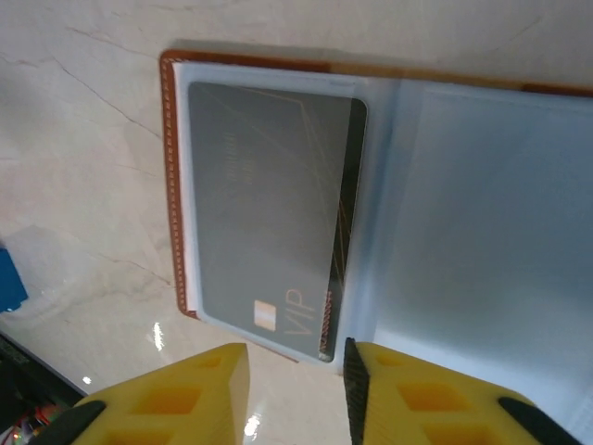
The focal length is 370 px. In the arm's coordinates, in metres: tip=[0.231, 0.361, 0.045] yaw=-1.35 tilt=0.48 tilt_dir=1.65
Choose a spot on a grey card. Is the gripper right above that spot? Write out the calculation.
Grey card: at (269, 213)
Going straight down, the gripper lands at: (333, 309)
Gap right in the image ≈ -0.021 m
Gap up in the image ≈ 0.029 m
Image right, in the arm's axes = (cos(yaw), sin(yaw)) = (cos(-1.35), sin(-1.35)) = (0.219, -0.976)
Image up, in the arm's axes = (-sin(yaw), cos(yaw)) = (0.976, 0.219)
Move = gap right × image right + gap up × image up = -0.021 × (0.219, -0.976) + 0.029 × (0.976, 0.219) = (0.024, 0.027) m
New position = tip + move = (0.231, 0.361) + (0.024, 0.027) = (0.255, 0.388) m
Distance to move = √(0.024² + 0.027²) = 0.036 m
Lined up (within 0.02 m)? 0.036 ≥ 0.02, so no
